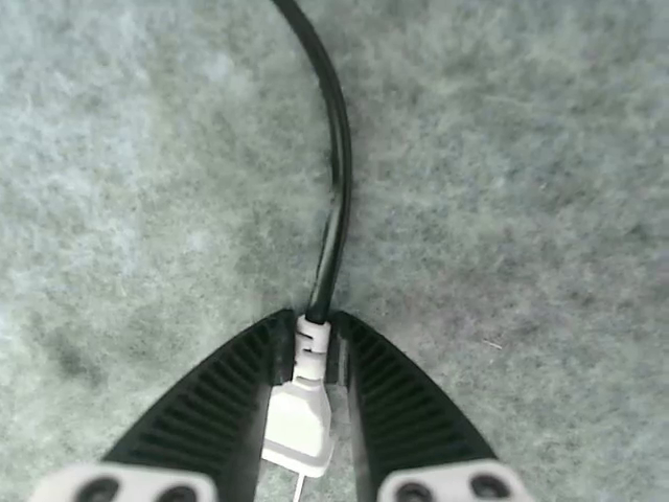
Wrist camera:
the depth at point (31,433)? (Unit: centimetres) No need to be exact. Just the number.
14
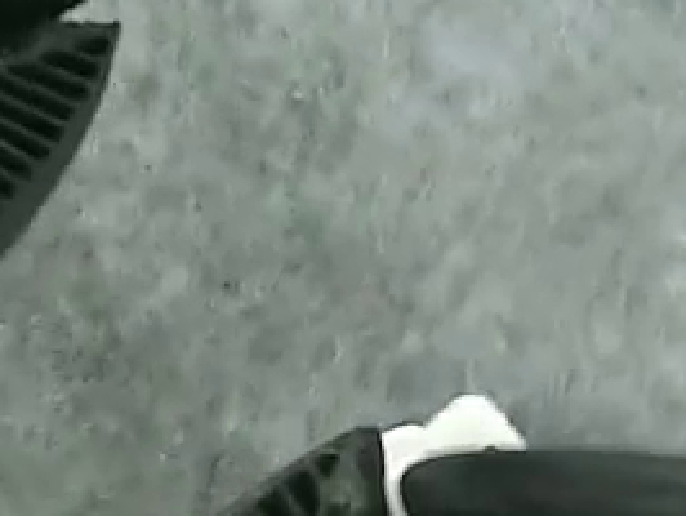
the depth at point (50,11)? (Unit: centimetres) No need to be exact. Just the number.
14
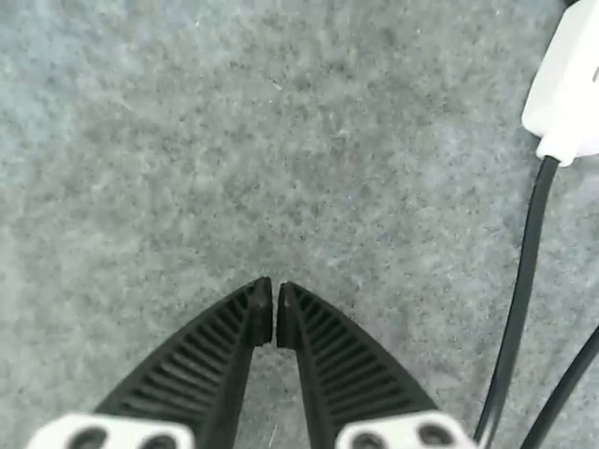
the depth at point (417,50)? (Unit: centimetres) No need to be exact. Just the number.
14
